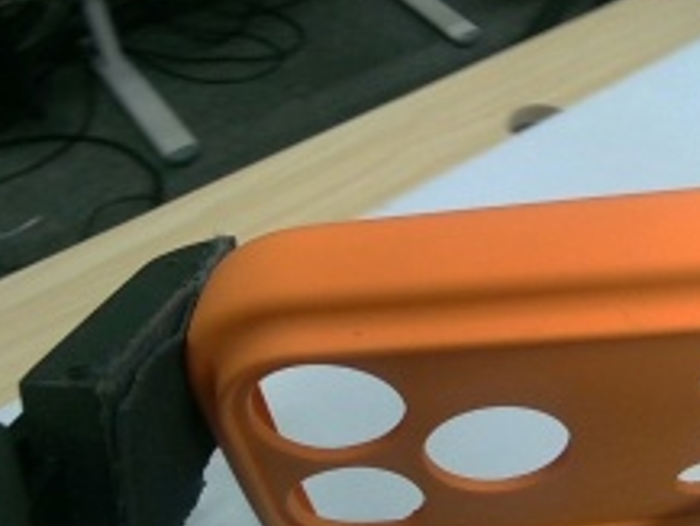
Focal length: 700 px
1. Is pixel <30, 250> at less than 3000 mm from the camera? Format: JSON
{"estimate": true}
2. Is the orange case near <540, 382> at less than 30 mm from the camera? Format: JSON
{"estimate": false}
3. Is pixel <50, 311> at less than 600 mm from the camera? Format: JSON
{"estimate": true}
